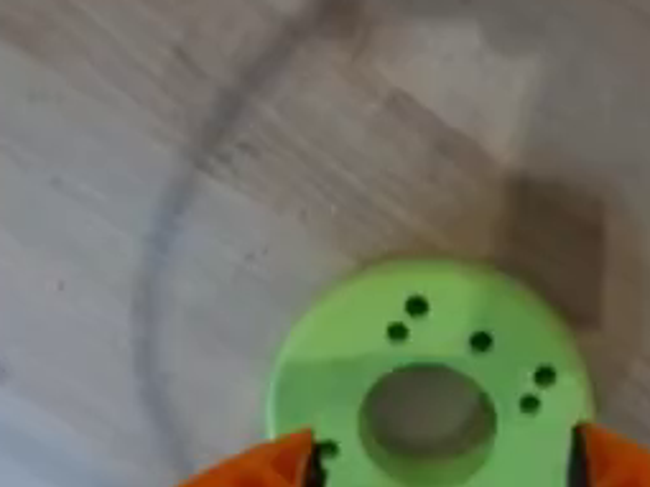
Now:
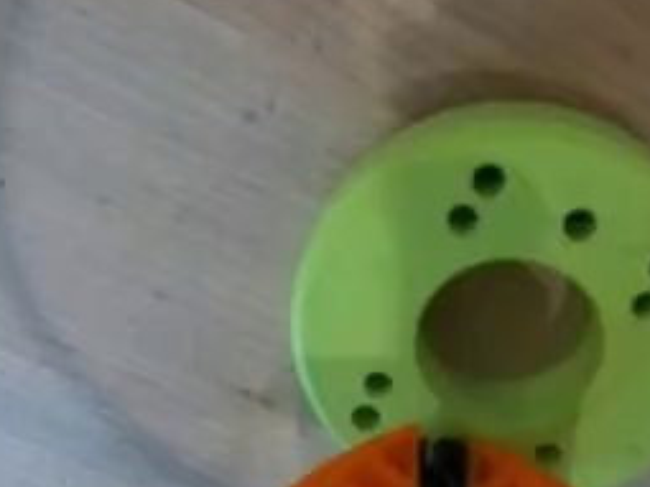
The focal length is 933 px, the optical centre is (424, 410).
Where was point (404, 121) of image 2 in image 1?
[359, 267]
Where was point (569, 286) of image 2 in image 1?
[476, 391]
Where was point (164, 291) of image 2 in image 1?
[171, 376]
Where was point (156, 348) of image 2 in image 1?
[159, 418]
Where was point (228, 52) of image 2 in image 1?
[239, 210]
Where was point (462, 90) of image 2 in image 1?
[403, 252]
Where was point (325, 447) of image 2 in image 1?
out of view
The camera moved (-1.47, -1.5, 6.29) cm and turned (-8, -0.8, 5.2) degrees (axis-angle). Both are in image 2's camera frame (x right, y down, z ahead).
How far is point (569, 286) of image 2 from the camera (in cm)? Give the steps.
Match in image 1: (476, 391)
Lens distortion: small
With the camera's turn undone = (476, 391) rotated by (8, 0.8, -5.2) degrees = (482, 254)
Disparity in x = 482 - 569 = -87 px
Pixels from centre = 482 - 424 = 58 px
Depth = (focal length · move right - pixels from centre · move ahead) / disparity = (933 · (-1.47) - 58 · 6.29) / (-87) = (-1371.51 - 364.82) / (-87) = -1736.33 / (-87) = 20.0 cm
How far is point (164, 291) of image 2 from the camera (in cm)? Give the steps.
Match in image 1: (171, 376)
Lens distortion: small
With the camera's turn undone = (171, 376) rotated by (8, 0.8, -5.2) degrees = (174, 267)
Disparity in y = 267 - 291 = -24 px
Pixels from centre = 267 - 410 = -143 px
Depth = (focal length · move down - pixels from centre · move ahead) / disparity = (933 · (-1.5) - (-143) · 6.29) / (-24) = (-1399.5 - (-899.47)) / (-24) = -500.03 / (-24) = 20.8 cm
